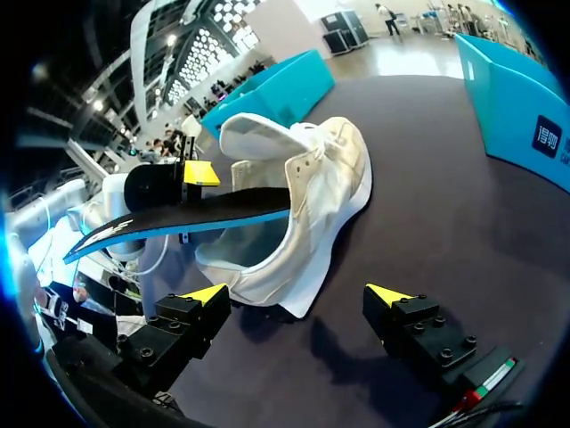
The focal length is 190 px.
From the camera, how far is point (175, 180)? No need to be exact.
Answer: around 19 centimetres
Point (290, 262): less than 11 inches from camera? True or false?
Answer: true
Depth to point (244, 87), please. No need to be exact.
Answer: around 61 centimetres
